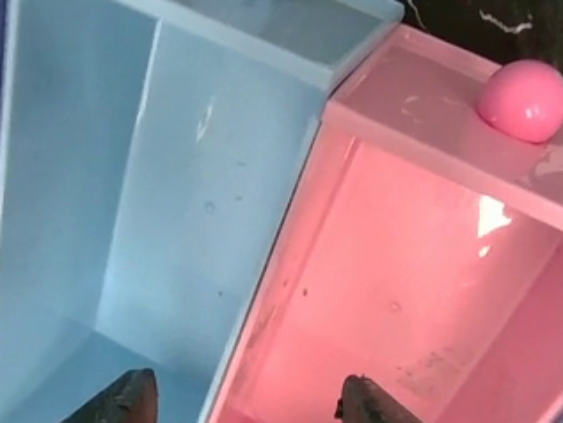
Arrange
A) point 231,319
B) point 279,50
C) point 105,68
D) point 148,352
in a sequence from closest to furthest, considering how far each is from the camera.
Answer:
point 279,50 → point 105,68 → point 231,319 → point 148,352

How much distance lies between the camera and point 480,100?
0.541 feet

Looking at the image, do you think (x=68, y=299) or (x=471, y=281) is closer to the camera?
(x=471, y=281)

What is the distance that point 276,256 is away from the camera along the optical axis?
0.16 m

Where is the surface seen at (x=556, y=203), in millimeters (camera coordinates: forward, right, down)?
(130, 51, -1)

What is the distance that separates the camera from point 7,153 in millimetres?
177

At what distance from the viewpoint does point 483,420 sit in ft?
0.64

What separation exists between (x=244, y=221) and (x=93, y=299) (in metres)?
0.07

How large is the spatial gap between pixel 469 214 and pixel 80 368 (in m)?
0.16

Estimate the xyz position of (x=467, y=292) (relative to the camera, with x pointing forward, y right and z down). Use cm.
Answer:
(22.4, 6.0, 2.6)

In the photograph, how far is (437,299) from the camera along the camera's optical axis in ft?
0.75

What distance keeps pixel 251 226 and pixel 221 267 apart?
0.02 metres

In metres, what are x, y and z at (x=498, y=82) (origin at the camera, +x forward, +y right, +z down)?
(0.161, 0.048, -0.028)

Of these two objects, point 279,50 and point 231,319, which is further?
point 231,319

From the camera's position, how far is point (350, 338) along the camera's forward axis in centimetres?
24.6

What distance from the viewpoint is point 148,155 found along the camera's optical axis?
0.24 meters

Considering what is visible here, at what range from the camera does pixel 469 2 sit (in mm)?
194

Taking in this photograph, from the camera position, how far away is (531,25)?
0.19m

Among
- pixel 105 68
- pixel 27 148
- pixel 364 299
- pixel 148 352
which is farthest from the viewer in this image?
pixel 148 352

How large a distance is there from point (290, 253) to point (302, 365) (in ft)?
0.28

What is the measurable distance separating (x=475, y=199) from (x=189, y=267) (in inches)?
4.16

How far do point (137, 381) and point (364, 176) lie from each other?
0.11m

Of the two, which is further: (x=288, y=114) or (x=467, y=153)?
(x=288, y=114)
